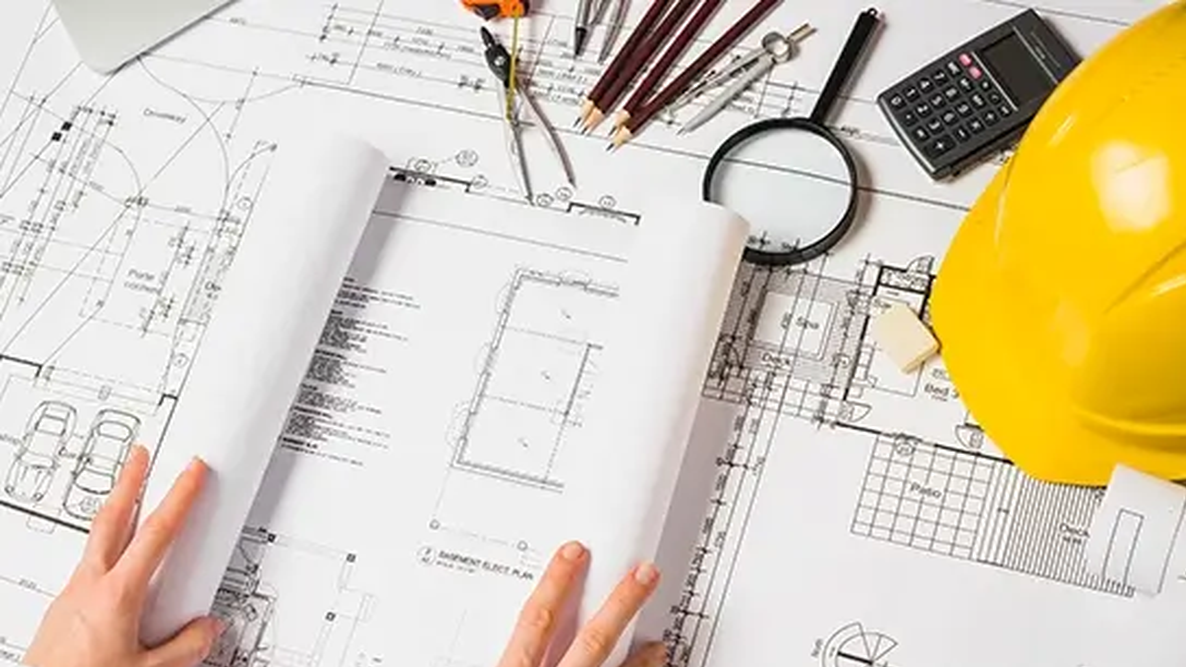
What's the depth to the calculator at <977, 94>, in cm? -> 125 cm.
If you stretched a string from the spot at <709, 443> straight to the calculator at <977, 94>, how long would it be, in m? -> 0.27 m.
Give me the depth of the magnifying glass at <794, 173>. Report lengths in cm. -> 127 cm.
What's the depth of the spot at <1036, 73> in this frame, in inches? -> 49 in.
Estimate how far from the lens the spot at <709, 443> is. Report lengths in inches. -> 48 in.
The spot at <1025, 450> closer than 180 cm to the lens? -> Yes.
